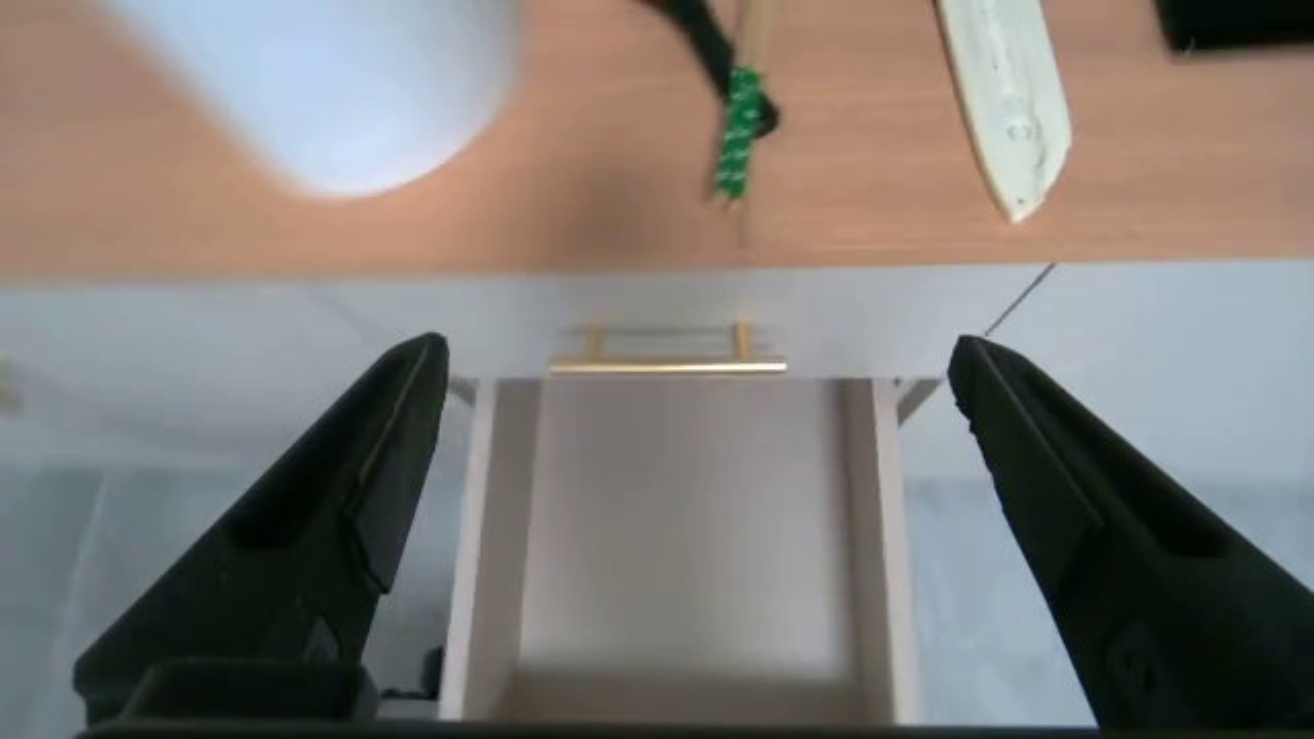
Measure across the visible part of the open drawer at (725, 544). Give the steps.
True size ≈ 32.7 cm
Endpoints: (463, 541), (904, 547)
Size in the image = √((904 - 463)² + (547 - 541)²) = 441 px
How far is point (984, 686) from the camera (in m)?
0.90
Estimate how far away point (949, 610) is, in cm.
91.5
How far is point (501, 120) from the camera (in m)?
0.33
